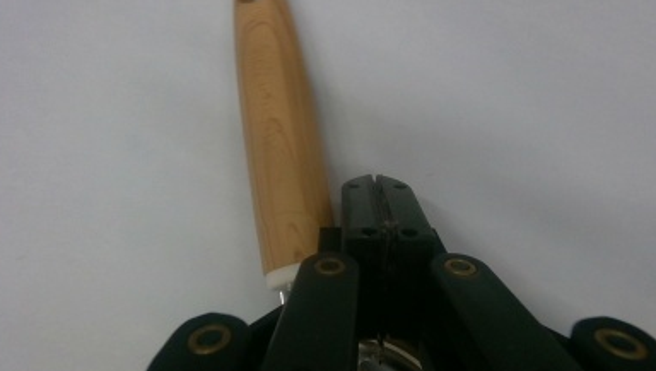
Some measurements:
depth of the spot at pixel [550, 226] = 123mm
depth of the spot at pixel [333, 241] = 87mm
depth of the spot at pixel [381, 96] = 137mm
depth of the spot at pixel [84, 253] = 115mm
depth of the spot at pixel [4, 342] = 107mm
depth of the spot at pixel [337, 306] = 61mm
